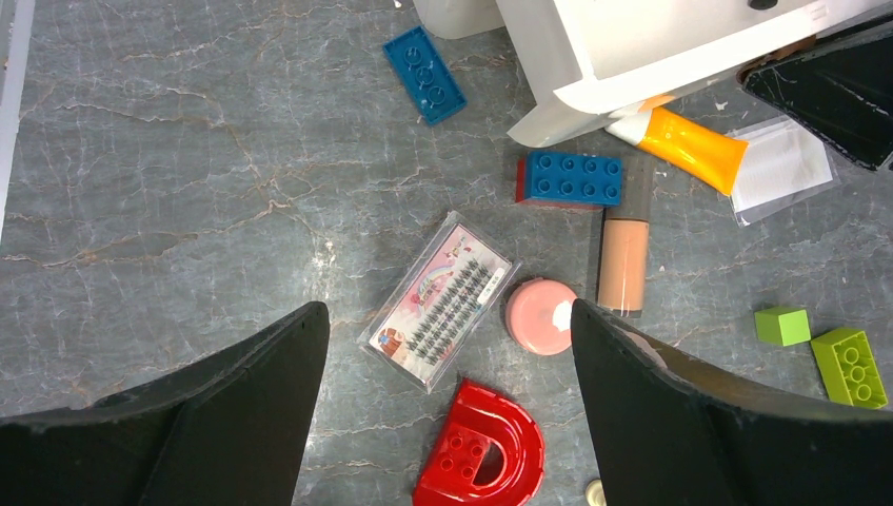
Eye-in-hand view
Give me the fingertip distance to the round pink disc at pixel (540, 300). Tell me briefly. About 0.190 m.
